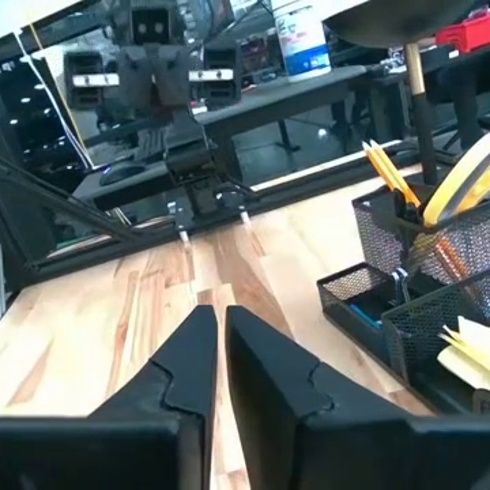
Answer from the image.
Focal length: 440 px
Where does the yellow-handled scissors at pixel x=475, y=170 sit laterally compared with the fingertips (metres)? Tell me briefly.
Best guess: 0.178 m right.
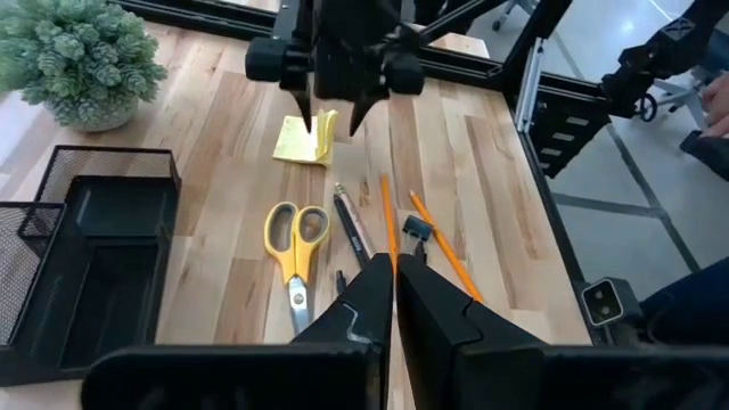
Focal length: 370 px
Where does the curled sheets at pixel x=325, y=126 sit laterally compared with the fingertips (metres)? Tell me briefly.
Best guess: 0.069 m left.
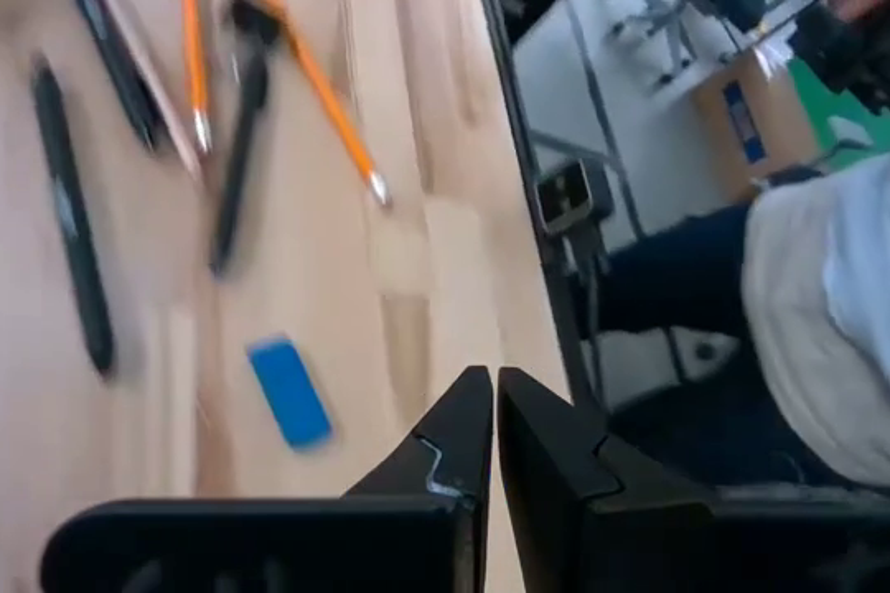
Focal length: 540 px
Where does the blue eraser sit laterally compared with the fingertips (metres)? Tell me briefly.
Best guess: 0.089 m left.
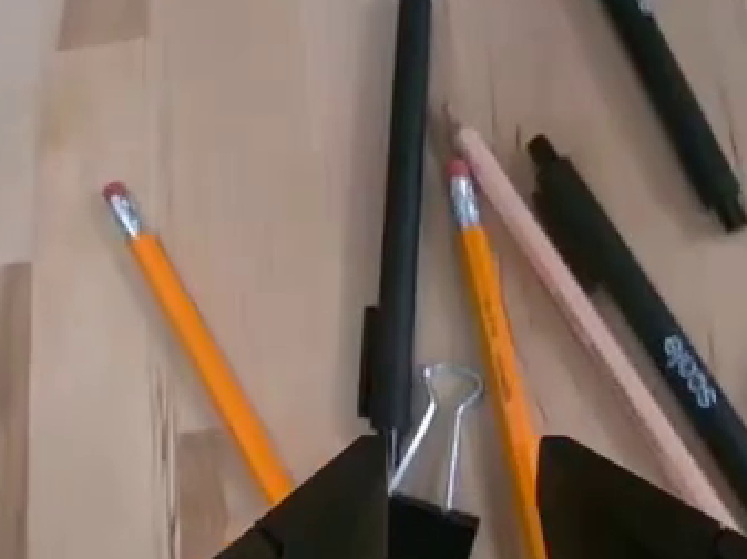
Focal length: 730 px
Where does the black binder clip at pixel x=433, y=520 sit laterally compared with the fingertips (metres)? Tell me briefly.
Best guess: 0.004 m left.
